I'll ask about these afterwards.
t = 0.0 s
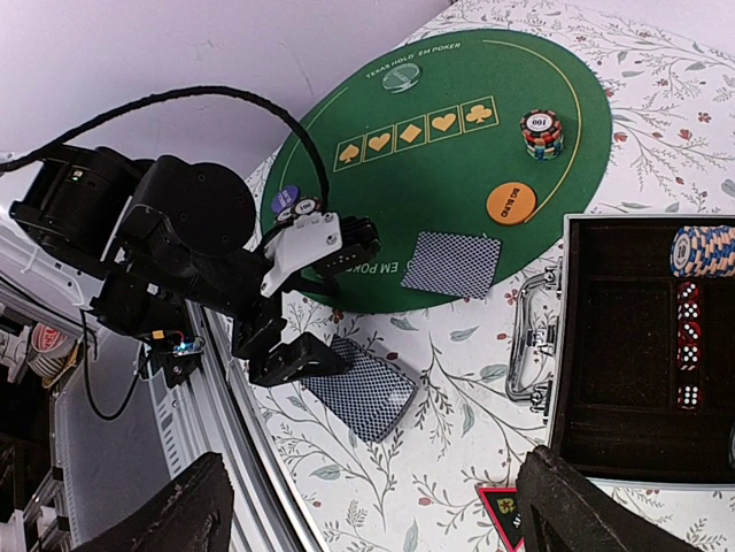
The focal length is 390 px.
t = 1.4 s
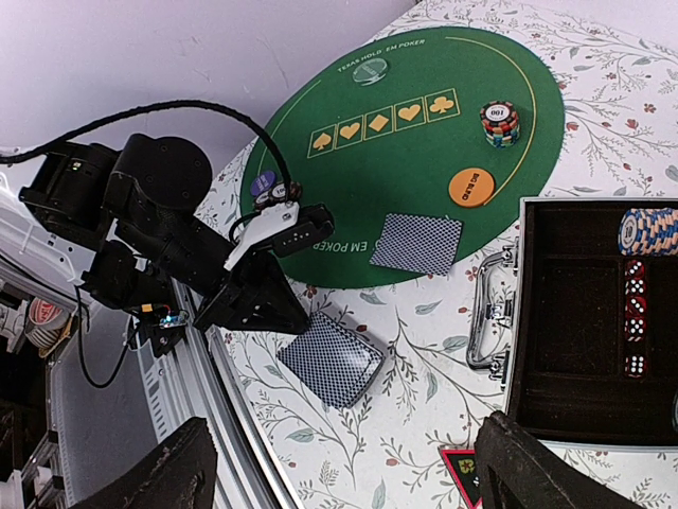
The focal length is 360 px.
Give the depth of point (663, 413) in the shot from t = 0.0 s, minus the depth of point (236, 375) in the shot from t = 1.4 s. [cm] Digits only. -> -19
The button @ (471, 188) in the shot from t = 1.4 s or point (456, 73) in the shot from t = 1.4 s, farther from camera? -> point (456, 73) in the shot from t = 1.4 s
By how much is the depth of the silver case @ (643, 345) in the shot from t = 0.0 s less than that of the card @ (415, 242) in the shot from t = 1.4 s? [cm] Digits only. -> 12
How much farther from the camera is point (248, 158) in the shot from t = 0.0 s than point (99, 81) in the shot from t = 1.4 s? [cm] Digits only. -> 20
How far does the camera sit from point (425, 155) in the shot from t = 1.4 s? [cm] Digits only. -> 41
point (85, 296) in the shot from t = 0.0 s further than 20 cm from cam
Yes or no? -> Yes.
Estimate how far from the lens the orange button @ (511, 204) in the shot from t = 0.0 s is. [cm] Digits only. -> 35
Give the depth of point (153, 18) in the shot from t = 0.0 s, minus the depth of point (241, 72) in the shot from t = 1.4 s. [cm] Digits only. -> -16
